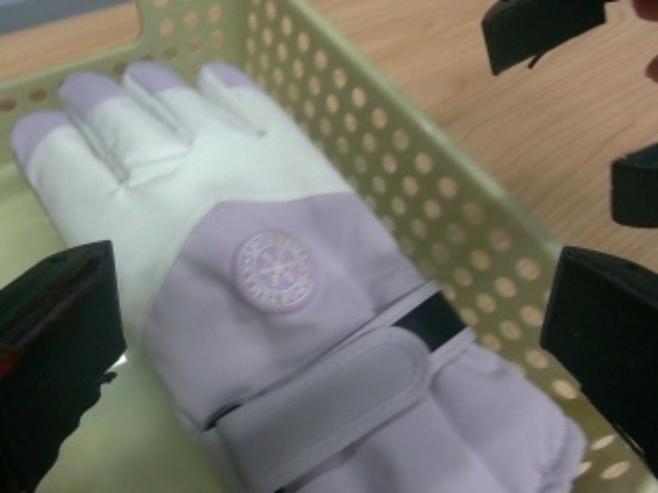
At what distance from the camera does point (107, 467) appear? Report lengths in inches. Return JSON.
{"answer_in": 6.8}

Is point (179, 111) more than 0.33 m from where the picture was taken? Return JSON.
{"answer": false}

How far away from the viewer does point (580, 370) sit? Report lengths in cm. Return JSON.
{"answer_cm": 8.5}

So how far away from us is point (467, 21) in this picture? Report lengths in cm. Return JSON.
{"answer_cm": 38.3}

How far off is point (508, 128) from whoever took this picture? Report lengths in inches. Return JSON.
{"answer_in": 12.7}

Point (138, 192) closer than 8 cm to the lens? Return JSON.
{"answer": false}

